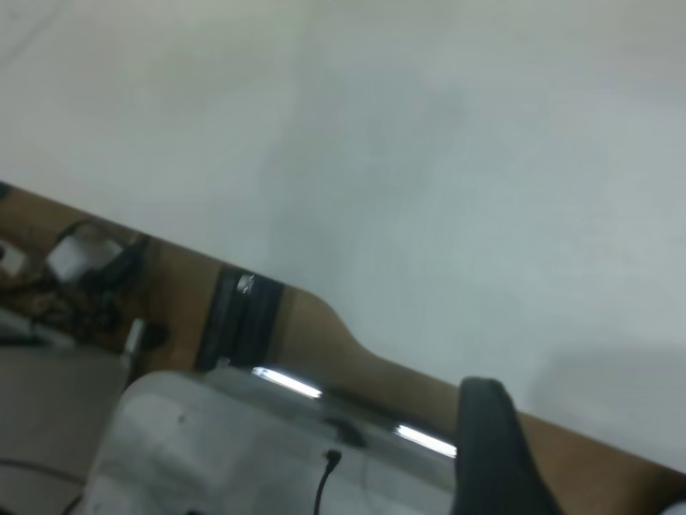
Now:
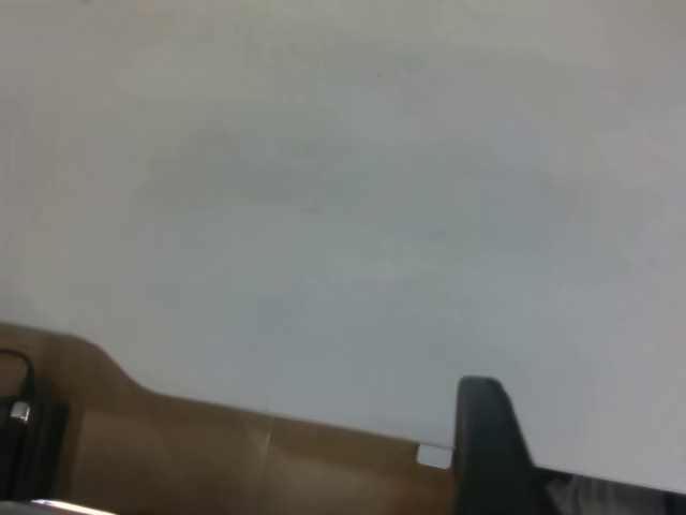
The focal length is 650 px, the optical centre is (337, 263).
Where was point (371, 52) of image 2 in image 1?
[629, 21]
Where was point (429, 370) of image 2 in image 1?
[645, 384]
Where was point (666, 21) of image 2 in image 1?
out of view
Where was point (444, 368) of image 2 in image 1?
[662, 384]
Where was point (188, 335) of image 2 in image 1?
[403, 312]
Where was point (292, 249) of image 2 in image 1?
[512, 239]
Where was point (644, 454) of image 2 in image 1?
out of view
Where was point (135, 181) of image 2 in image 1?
[365, 157]
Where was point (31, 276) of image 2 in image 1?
[272, 239]
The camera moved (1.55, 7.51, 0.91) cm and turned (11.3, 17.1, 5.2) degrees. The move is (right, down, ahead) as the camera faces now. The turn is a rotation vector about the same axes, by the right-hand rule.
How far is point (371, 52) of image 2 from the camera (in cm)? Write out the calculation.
Match in image 1: (629, 21)
Lens distortion: small
Without the rotation = (629, 21) rotated by (-11.3, -17.1, -5.2) degrees = (395, 158)
Parallax in y = 158 − 52 = 106 px
Pixels from centre = 158 − 263 = -105 px
Depth = (focal length × move down − pixels from centre × move ahead) / parallax = (650 × 7.51 − (-105) × 0.91) / 106 = (4881.5 − (-95.55)) / 106 = 4977.05 / 106 = 47.0 cm
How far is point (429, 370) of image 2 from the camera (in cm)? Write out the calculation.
Match in image 1: (645, 384)
Lens distortion: small
Without the rotation = (645, 384) rotated by (-11.3, -17.1, -5.2) degrees = (455, 487)
Parallax in y = 487 − 370 = 117 px
Pixels from centre = 487 − 263 = 224 px
Depth = (focal length × move down − pixels from centre × move ahead) / parallax = (650 × 7.51 − 224 × 0.91) / 117 = (4881.5 − 203.84) / 117 = 4677.66 / 117 = 40.0 cm
